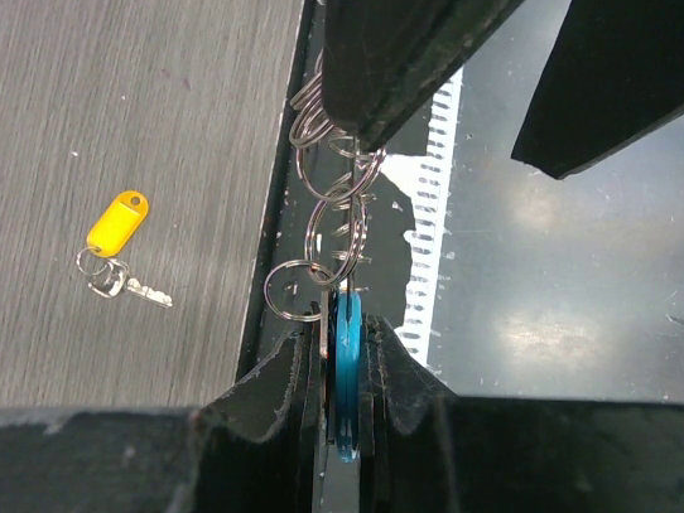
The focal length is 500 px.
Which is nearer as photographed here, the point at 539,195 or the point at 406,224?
the point at 406,224

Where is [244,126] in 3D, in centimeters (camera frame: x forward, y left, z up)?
(35.4, 6.9, 9.2)

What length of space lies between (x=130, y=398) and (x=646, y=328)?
42.3 cm

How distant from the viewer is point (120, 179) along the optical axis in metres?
0.33

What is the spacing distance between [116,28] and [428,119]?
0.23m

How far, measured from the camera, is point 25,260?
0.31 m

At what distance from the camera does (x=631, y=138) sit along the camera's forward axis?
0.09 m

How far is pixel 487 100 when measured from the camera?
16.08 inches

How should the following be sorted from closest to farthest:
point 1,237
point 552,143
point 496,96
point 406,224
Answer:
point 552,143 → point 1,237 → point 406,224 → point 496,96

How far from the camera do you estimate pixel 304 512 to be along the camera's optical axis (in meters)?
0.08

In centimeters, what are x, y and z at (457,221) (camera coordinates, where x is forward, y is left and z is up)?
(39.1, -9.2, 2.8)

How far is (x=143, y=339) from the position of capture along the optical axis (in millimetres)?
324

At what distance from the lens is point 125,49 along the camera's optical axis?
33.8cm

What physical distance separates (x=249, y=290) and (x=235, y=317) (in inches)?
0.80

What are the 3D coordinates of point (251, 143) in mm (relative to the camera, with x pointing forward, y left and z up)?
(355, 64, 81)

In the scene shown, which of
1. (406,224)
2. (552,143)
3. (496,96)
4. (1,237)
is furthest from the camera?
(496,96)

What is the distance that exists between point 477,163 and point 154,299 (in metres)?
0.27

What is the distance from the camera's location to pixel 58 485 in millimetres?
31

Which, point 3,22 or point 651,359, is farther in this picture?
point 651,359

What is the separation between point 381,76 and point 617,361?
1.444ft

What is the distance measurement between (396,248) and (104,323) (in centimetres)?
20.8

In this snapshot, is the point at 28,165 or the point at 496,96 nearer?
the point at 28,165

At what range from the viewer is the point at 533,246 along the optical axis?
407mm
